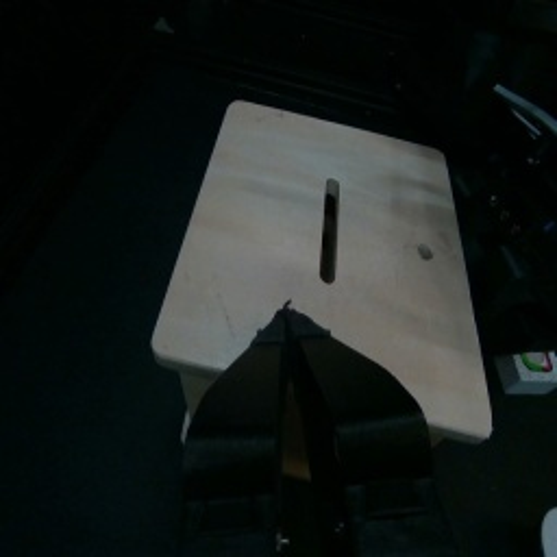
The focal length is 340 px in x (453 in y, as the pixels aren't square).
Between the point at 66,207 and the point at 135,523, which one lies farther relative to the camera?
the point at 66,207

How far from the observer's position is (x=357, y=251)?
16.4cm

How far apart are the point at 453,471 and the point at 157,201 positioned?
1.103 feet

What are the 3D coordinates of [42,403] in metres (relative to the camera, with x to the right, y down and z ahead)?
(-0.181, 0.070, 0.257)

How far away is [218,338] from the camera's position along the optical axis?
134mm

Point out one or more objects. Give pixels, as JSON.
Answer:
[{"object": "drawer", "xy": [329, 240]}]

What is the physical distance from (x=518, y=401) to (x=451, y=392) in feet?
0.774

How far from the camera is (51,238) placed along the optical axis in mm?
325

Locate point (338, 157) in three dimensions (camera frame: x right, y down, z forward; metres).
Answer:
(0.033, -0.052, 0.193)

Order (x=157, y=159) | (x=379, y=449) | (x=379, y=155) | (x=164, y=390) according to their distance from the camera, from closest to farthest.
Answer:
(x=379, y=449) < (x=379, y=155) < (x=164, y=390) < (x=157, y=159)

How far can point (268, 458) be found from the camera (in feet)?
0.232

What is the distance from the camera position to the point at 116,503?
0.234 m

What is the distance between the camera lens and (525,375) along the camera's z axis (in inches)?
11.94

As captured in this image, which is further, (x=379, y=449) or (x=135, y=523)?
(x=135, y=523)

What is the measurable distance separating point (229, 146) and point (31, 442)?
0.712 feet

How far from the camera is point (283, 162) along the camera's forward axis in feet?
0.608

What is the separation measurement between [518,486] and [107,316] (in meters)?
0.359

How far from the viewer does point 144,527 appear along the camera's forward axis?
23.0 centimetres
